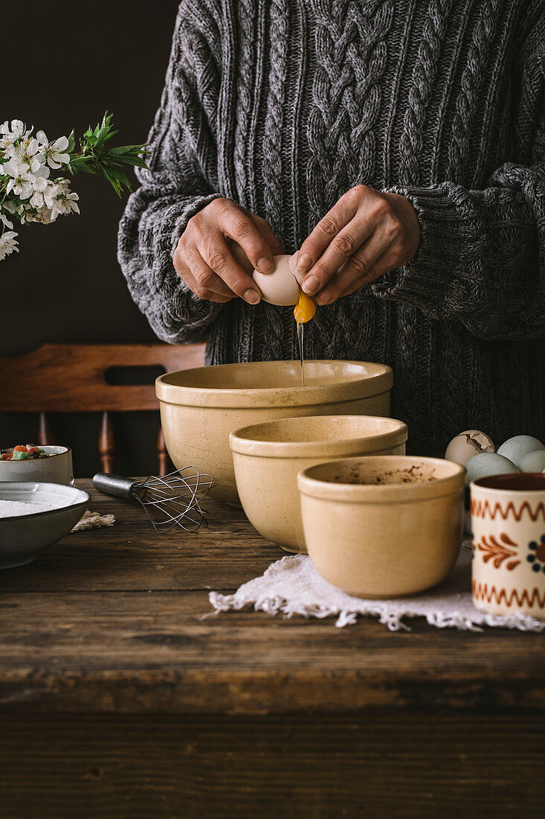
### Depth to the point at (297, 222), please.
The point at (297, 222) appears at a camera distance of 1.52m.

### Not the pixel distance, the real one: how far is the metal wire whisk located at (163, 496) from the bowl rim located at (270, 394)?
Taking depth into account, the metal wire whisk located at (163, 496) and the bowl rim located at (270, 394) are 0.22m apart.

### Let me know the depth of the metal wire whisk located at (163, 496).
The depth at the metal wire whisk located at (163, 496) is 1.29m.

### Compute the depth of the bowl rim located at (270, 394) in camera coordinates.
In camera coordinates, the bowl rim located at (270, 394) has a depth of 1.15m.

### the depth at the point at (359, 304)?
Looking through the camera, the point at (359, 304) is about 1.53m away.

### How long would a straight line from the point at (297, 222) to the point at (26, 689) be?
The distance of the point at (297, 222) from the point at (26, 689) is about 0.84m.

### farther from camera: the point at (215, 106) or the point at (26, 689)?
Of the point at (215, 106) and the point at (26, 689), the one with the larger depth is the point at (215, 106).

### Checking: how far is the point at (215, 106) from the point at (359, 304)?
Measured point to point, the point at (215, 106) and the point at (359, 304) are 0.35m apart.

